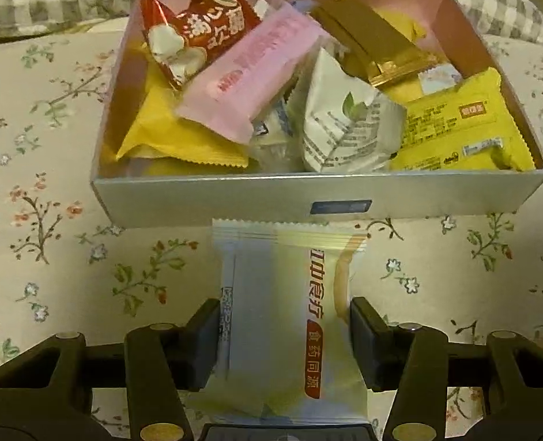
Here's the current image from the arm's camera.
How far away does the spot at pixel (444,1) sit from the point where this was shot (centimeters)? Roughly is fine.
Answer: 31 cm.
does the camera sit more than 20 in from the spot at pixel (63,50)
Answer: No.
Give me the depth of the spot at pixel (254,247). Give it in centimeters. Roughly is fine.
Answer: 16 cm.
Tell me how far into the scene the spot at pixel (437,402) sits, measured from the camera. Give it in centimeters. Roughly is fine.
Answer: 7 cm.
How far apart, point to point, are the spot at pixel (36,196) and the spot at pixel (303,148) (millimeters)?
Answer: 165 mm.
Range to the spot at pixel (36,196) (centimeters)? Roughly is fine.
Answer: 24 cm.
